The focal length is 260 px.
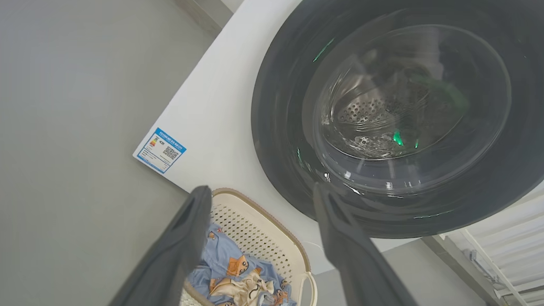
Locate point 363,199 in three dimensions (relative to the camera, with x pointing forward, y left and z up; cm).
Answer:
(49.2, -17.3, -8.8)

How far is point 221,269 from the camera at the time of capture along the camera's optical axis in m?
0.480

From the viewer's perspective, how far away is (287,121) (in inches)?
15.76

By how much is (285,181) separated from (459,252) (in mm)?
1699

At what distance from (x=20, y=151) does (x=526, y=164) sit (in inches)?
32.24

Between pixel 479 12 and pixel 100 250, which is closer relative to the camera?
pixel 479 12

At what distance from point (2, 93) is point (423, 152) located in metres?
0.778

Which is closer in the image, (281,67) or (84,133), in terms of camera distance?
(281,67)

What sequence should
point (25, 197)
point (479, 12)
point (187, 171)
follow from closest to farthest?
point (479, 12) < point (25, 197) < point (187, 171)

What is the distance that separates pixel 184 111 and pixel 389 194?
0.406 m

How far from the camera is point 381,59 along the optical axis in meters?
0.382

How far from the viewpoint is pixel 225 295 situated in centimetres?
49.1

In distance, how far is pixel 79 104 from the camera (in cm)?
53.5

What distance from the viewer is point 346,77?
0.399 metres

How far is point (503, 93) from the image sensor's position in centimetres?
36.2

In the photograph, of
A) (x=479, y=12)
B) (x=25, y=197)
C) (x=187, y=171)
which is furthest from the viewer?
(x=187, y=171)

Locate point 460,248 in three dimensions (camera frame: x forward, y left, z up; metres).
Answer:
(1.618, -1.180, -0.596)

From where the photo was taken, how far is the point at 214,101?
1.388 ft

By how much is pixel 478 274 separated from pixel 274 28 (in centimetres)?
208.6

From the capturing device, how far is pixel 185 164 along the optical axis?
0.524 metres

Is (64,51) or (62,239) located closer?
(62,239)

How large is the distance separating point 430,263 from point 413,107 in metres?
1.334

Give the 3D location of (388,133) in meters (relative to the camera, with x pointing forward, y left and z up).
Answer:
(0.475, -0.213, 0.036)
